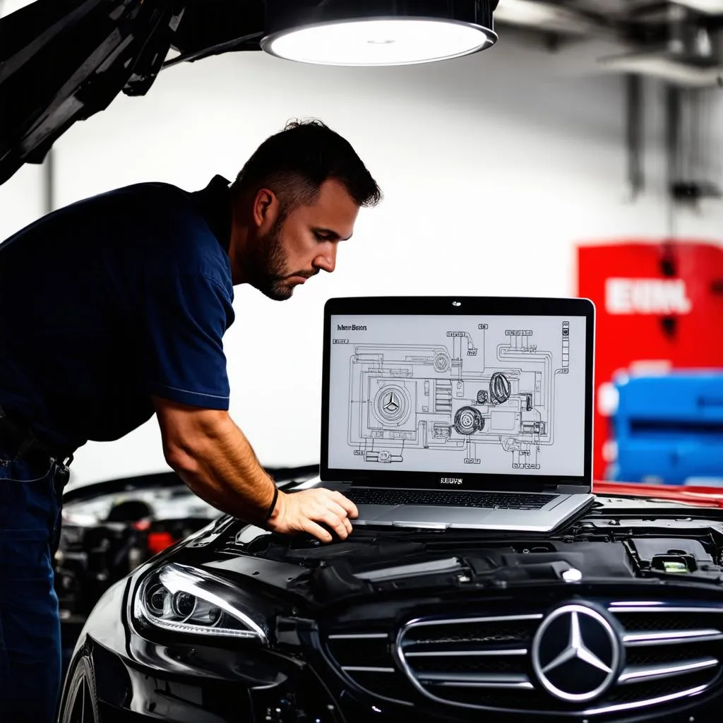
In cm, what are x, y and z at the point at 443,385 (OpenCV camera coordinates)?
(16, 5, 202)

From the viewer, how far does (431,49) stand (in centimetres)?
201

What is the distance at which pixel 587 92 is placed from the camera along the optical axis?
7.59m

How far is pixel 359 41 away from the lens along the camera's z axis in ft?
6.43

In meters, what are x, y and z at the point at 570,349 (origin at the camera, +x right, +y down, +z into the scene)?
(0.40, -0.02, 2.00)

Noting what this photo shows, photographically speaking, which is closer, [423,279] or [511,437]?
[511,437]

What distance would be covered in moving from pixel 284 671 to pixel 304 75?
4804 millimetres

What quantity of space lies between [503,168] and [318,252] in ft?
17.0

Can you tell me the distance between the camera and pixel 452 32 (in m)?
1.91

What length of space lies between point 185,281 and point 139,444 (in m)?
3.55

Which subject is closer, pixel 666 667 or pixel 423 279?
pixel 666 667

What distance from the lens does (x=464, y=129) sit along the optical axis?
6.67m

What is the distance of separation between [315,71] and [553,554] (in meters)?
4.69

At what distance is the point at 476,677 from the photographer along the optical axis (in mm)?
1466

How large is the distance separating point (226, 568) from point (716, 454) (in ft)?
15.6

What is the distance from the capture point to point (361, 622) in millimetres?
1480

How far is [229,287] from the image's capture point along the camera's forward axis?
5.93 ft

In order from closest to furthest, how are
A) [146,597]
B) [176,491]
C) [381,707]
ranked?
[381,707] < [146,597] < [176,491]

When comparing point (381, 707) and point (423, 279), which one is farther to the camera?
point (423, 279)

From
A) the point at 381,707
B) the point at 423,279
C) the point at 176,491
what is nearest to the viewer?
the point at 381,707

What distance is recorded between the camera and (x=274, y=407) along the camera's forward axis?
227 inches

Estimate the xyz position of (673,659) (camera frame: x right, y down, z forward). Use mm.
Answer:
(446, 426, 1489)

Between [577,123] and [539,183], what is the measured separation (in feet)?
2.23
